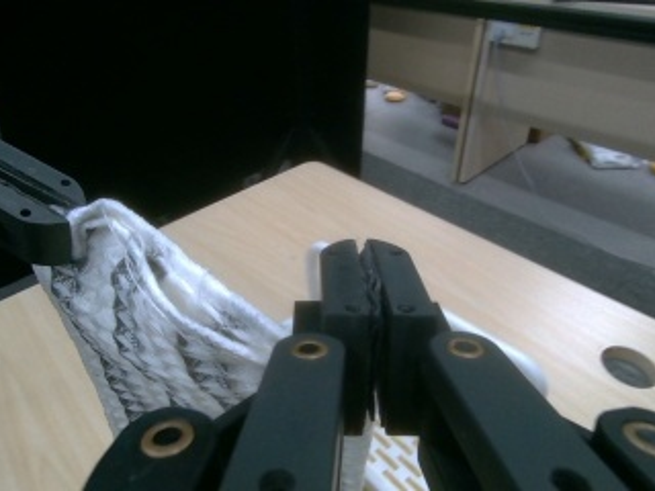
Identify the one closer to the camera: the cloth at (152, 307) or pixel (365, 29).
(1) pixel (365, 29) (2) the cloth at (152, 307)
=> 2
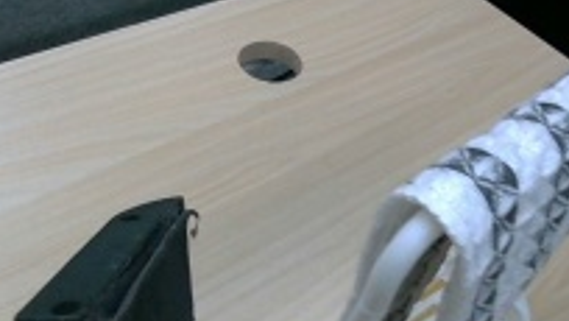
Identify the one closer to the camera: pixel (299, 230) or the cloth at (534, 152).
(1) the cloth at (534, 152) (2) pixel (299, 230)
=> 1
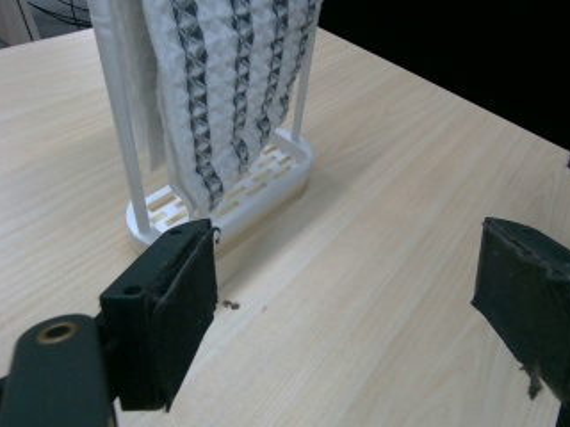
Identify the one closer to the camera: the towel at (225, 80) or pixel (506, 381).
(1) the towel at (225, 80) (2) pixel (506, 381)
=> 1
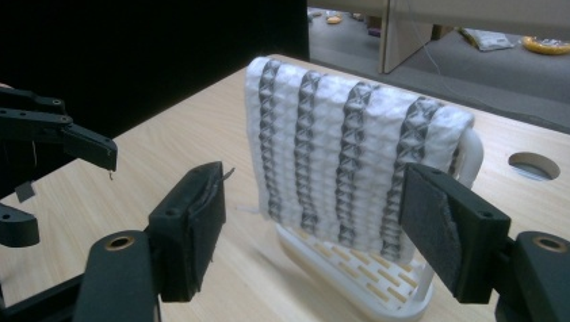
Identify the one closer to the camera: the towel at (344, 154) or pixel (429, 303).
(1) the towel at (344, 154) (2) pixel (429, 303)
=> 1
